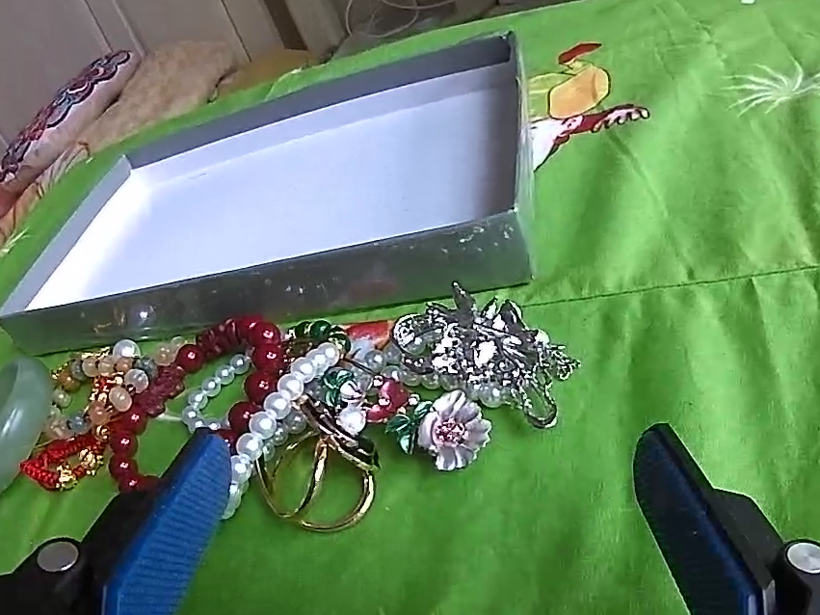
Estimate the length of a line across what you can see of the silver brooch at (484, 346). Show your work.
Actual size ≈ 5.1 cm
Edges: (410, 315), (562, 380)
Size in pixels = √((562 - 410)² + (380 - 315)²) = 165 px
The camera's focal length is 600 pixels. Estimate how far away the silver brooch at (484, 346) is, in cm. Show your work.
Distance from the camera = focal length · actual size / size in pixels = 600 · 5.1 / 165 = 18.5 cm
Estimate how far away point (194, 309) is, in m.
0.236
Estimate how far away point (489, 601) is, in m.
0.130
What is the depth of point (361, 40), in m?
0.975
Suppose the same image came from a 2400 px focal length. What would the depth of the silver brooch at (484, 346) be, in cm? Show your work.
Distance from the camera = focal length · actual size / size in pixels = 2400 · 5.1 / 165 = 74.2 cm
